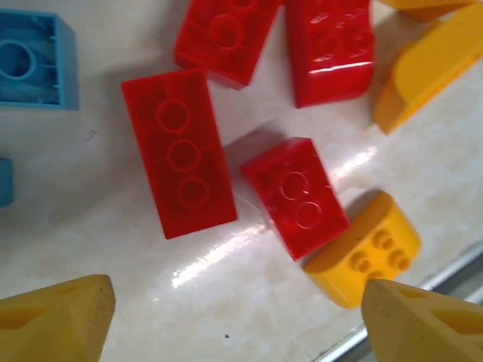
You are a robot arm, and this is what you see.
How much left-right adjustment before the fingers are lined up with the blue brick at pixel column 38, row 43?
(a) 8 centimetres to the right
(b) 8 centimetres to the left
(b)
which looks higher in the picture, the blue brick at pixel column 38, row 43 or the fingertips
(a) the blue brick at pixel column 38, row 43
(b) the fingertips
(a)
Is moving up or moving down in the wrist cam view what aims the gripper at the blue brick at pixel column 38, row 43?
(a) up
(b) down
(a)
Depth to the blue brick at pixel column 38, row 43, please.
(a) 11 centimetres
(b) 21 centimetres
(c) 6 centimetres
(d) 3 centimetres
(a)
